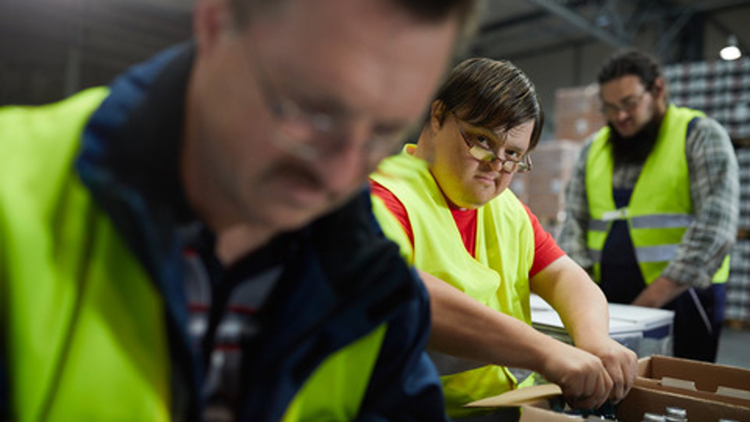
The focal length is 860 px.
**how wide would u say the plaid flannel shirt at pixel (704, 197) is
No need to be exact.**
0.5 m.

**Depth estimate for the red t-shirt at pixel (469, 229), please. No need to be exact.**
1.9 m.

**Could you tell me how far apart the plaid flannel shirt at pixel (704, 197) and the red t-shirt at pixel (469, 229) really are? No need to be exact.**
1.1 m.

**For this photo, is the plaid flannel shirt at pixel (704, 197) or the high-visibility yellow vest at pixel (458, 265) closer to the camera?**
The high-visibility yellow vest.

